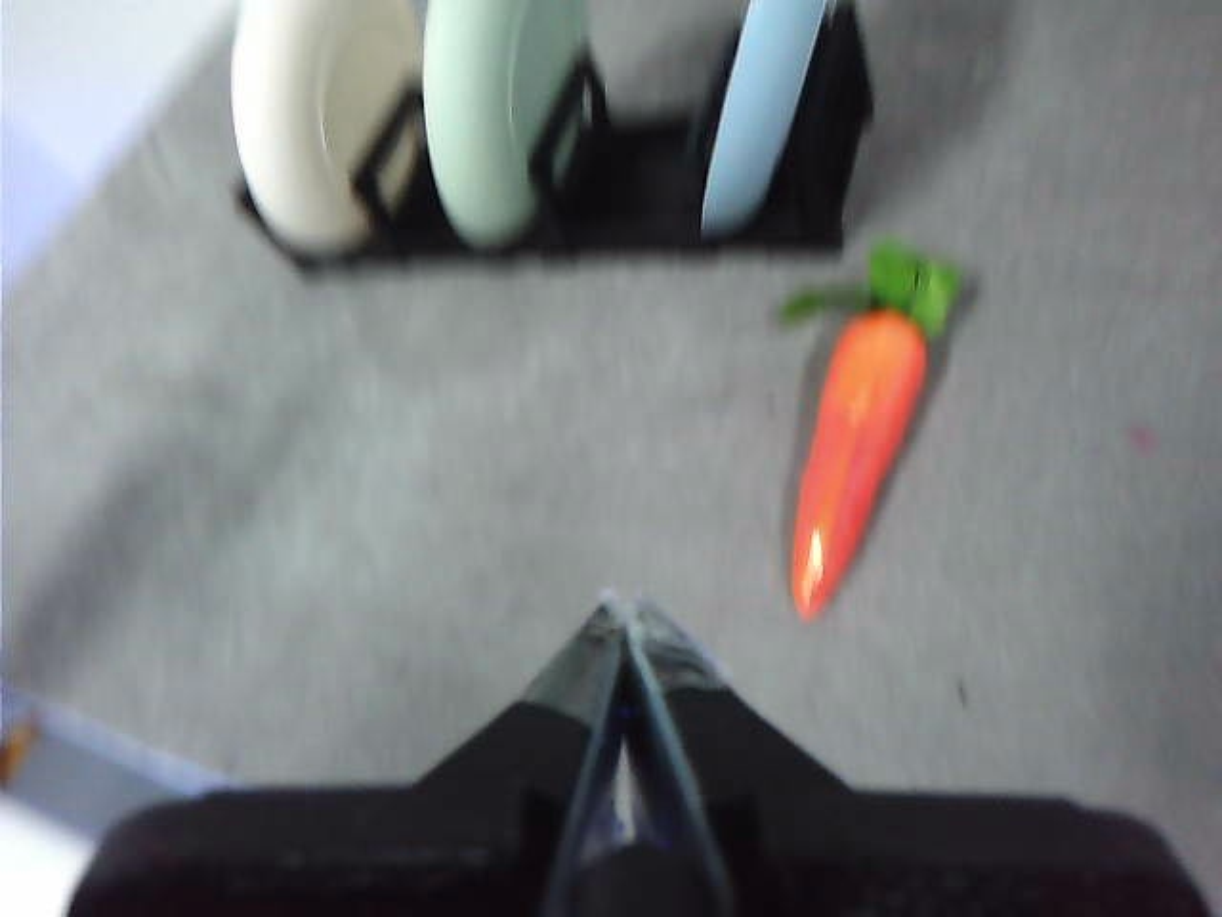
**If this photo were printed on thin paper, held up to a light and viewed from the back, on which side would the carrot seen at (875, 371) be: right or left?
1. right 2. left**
2

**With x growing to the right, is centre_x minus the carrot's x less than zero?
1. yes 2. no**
1

